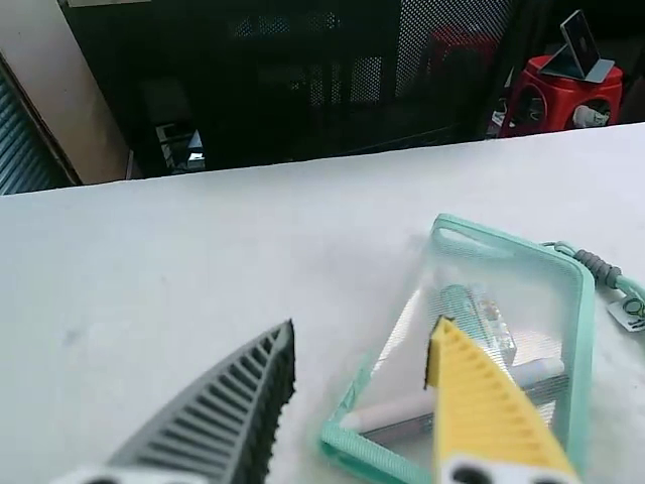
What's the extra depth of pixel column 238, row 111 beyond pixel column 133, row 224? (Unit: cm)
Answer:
21.5
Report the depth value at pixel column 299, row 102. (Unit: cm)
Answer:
65.4
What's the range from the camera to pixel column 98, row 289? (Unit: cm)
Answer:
37.0
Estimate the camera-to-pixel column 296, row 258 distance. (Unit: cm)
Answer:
38.5
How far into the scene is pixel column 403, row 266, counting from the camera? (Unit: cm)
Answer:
37.2
